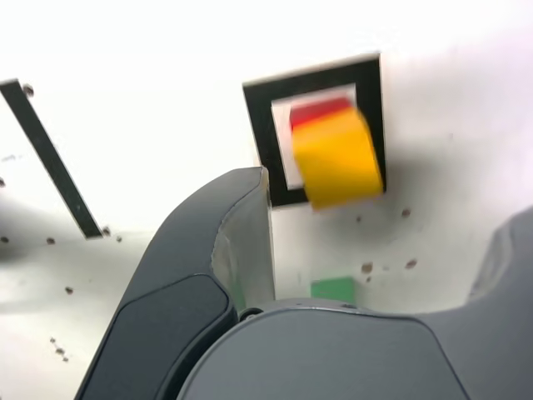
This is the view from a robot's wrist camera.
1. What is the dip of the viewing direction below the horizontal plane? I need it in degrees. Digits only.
61
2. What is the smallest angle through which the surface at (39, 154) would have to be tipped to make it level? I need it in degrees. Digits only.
0
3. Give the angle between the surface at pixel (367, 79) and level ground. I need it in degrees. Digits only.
0
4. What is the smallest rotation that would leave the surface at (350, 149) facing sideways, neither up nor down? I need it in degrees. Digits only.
89
